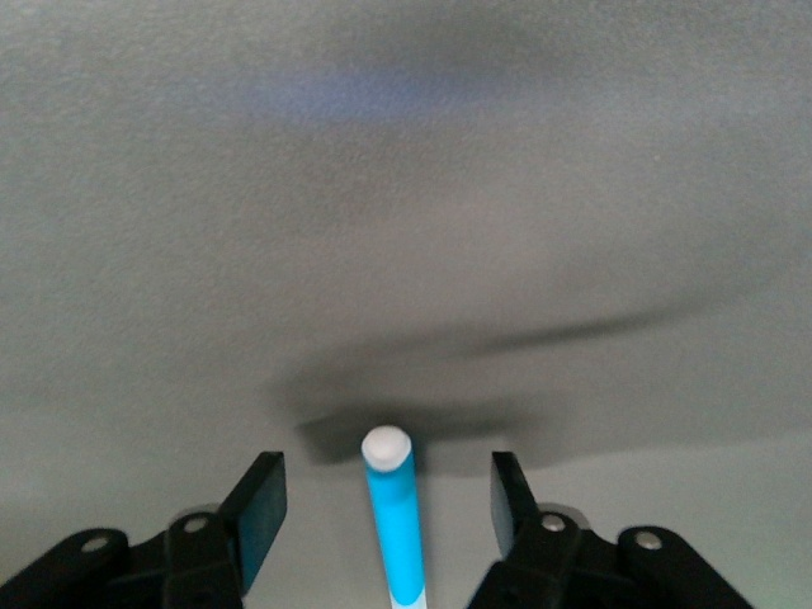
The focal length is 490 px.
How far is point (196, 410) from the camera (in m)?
0.15
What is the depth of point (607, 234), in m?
0.11
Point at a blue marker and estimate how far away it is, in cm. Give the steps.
Location: (390, 520)
Endpoints: (376, 522), (421, 514)
Span in the image = √((421 - 376)² + (522 - 514)²) = 46 px
True span ≈ 1.5 cm
Depth = focal length × true span / span in the image = 490 × 1.5 / 46 = 16.0 cm
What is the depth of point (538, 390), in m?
0.14
